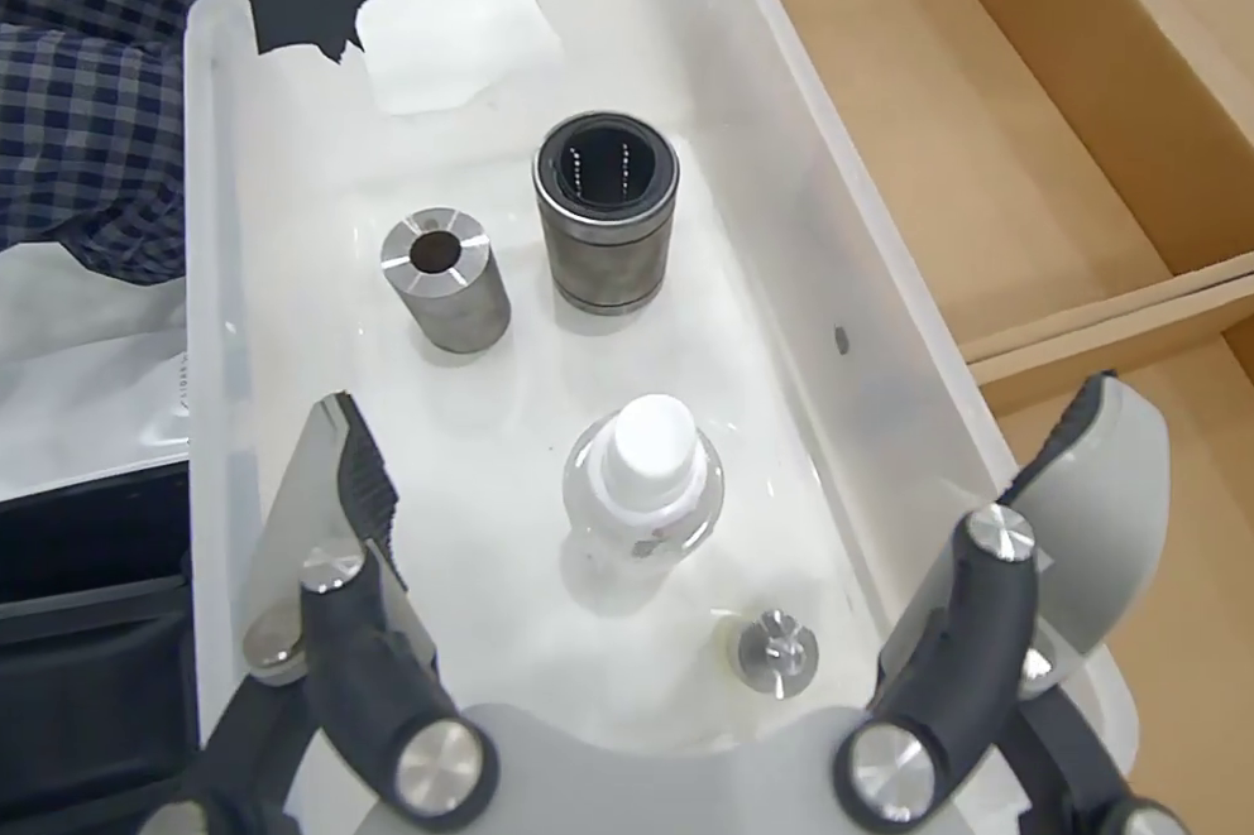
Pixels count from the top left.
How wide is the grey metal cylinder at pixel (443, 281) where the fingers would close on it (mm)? 37 mm.
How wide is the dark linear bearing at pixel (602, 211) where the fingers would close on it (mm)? 46 mm.
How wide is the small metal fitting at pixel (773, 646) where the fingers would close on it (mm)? 32 mm.
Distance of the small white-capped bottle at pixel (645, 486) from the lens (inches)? 4.5 in.
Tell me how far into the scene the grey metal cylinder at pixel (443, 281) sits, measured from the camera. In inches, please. 8.4 in.
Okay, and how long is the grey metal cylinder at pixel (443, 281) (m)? 0.058 m.
